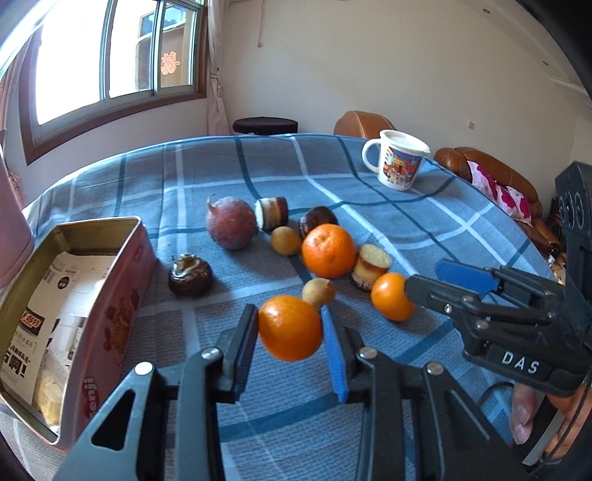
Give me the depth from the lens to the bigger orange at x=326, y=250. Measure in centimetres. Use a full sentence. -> In camera coordinates, the bigger orange at x=326, y=250 has a depth of 18.2 cm.
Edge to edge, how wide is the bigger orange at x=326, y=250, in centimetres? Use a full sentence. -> In reality, the bigger orange at x=326, y=250 is 4.6 cm wide.
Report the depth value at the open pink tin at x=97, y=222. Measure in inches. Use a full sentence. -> The open pink tin at x=97, y=222 sits 6.5 in from the camera.
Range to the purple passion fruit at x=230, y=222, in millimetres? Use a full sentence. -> Measured from the camera, the purple passion fruit at x=230, y=222 is 192 mm away.
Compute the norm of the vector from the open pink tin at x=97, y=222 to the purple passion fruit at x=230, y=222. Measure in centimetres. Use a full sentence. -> The direct distance between the open pink tin at x=97, y=222 and the purple passion fruit at x=230, y=222 works out to 14.5 cm.
